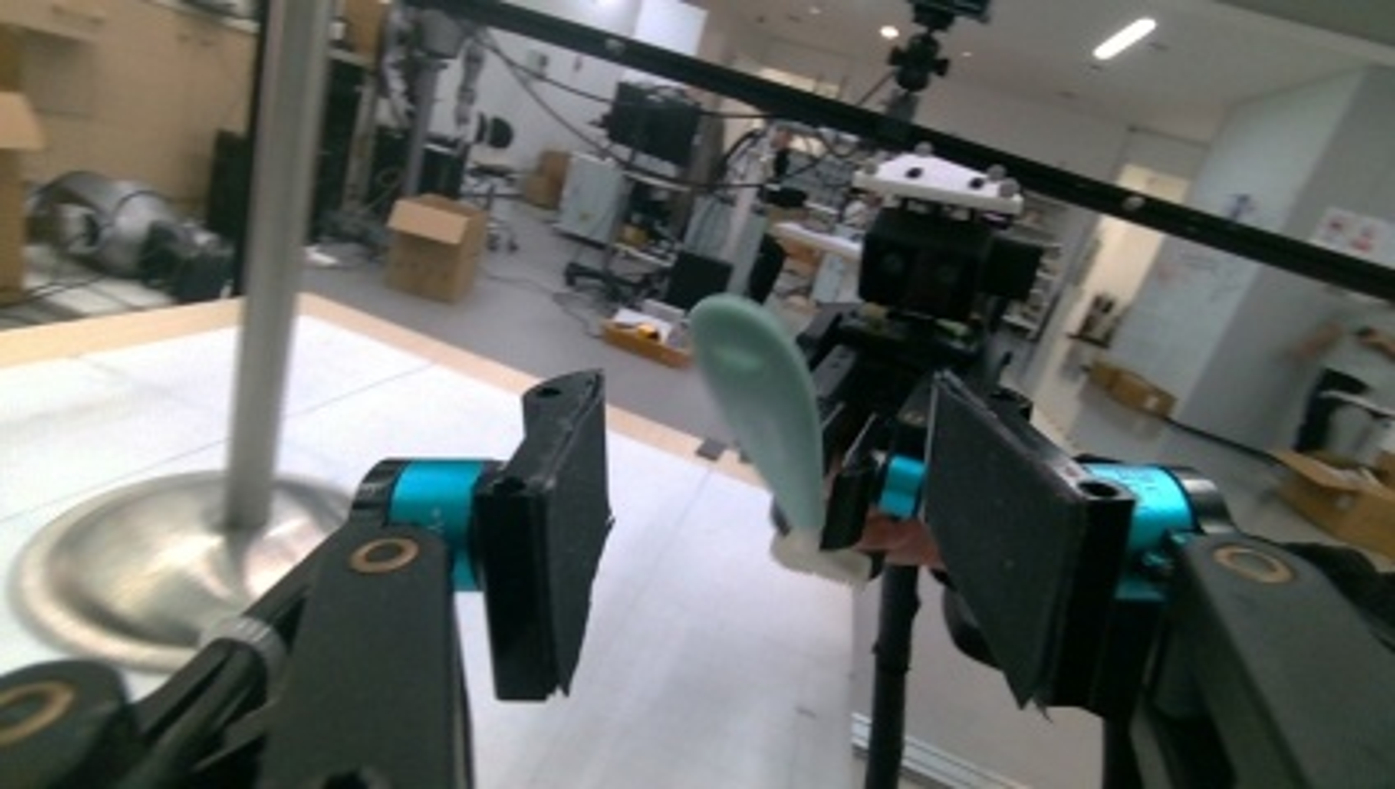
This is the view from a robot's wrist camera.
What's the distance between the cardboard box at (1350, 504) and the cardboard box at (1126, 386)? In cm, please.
Approx. 137.0 centimeters.

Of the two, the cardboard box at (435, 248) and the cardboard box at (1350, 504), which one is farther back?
The cardboard box at (1350, 504).

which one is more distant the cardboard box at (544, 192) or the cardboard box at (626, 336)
The cardboard box at (544, 192).

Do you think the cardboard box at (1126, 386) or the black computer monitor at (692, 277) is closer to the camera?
The black computer monitor.

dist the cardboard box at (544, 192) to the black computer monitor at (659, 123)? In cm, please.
Approx. 125.4 centimeters.

